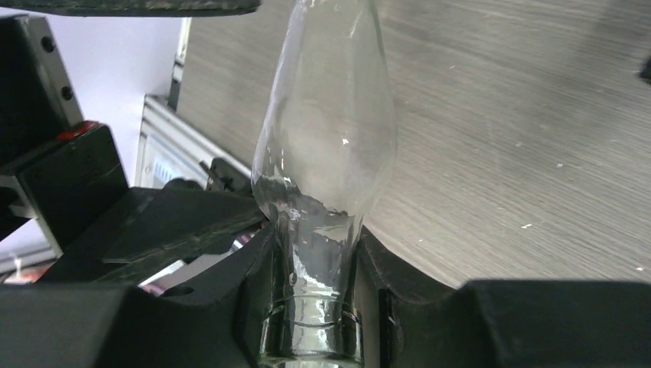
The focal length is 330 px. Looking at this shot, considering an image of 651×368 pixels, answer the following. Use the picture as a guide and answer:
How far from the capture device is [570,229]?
0.891 feet

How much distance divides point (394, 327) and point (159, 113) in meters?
0.62

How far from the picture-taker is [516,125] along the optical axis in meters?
0.28

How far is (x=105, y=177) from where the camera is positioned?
0.16m

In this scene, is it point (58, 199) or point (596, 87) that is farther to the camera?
point (596, 87)

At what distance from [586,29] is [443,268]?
233 millimetres

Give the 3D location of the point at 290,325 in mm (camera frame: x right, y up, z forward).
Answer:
(-11, -48, 115)

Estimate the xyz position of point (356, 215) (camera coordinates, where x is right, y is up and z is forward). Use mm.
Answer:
(12, -10, 115)

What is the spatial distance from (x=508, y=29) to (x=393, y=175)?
16.3 cm

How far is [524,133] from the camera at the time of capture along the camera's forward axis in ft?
0.91

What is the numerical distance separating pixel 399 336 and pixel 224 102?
1.561 feet

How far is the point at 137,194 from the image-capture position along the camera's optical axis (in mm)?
177

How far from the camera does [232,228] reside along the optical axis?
0.526 ft

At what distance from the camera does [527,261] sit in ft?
0.96

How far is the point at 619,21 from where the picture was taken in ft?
0.77

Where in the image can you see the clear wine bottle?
(325, 146)

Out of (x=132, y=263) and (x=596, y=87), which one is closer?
(x=132, y=263)
